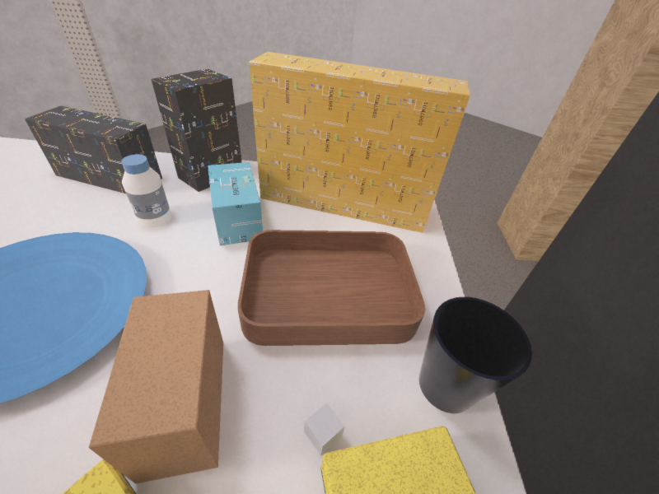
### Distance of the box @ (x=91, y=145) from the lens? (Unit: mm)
About 489 mm

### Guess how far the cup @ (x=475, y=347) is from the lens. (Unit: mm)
About 324 mm

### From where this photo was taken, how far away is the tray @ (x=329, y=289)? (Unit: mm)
About 415 mm

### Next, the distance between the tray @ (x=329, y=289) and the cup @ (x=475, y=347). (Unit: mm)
About 177 mm

